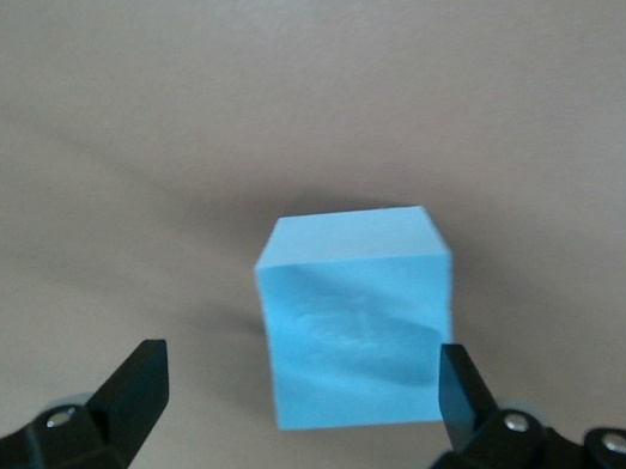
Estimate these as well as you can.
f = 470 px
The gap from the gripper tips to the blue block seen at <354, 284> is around 3.7 cm.
